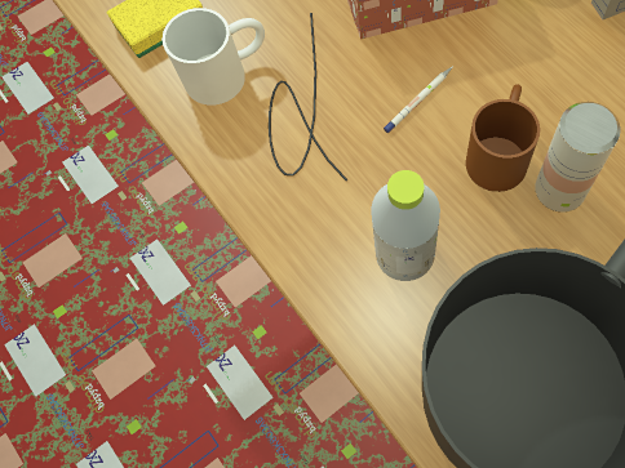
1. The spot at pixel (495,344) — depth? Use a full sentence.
The spot at pixel (495,344) sits 26.1 in from the camera.
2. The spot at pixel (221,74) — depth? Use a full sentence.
The spot at pixel (221,74) sits 30.1 in from the camera.
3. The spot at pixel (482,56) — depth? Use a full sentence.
The spot at pixel (482,56) sits 31.2 in from the camera.
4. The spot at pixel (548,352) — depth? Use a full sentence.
The spot at pixel (548,352) sits 25.8 in from the camera.
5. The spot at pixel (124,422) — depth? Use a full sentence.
The spot at pixel (124,422) sits 51.9 in from the camera.
